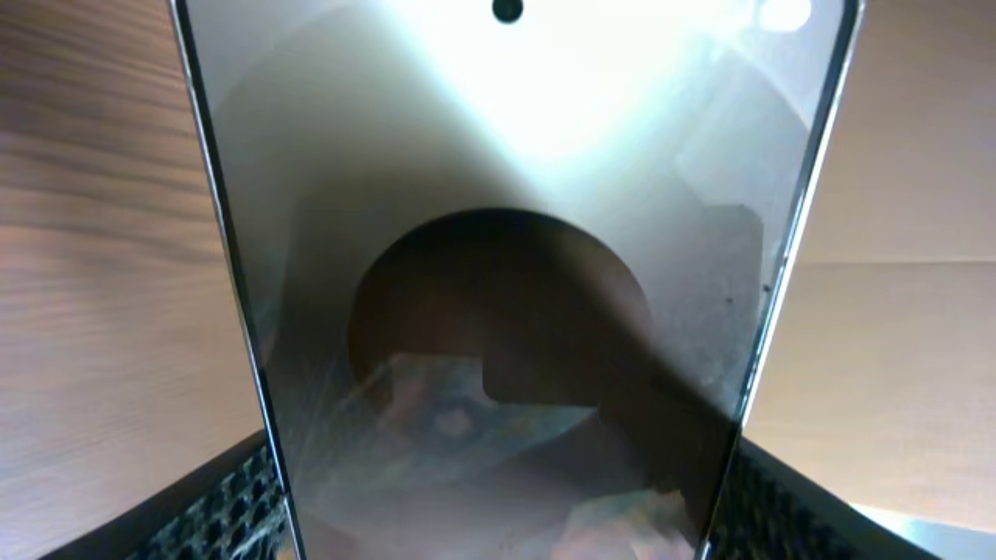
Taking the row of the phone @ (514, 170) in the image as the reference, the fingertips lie below it.
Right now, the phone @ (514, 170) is 6 centimetres from the gripper tips.
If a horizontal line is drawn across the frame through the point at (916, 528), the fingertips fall above it.
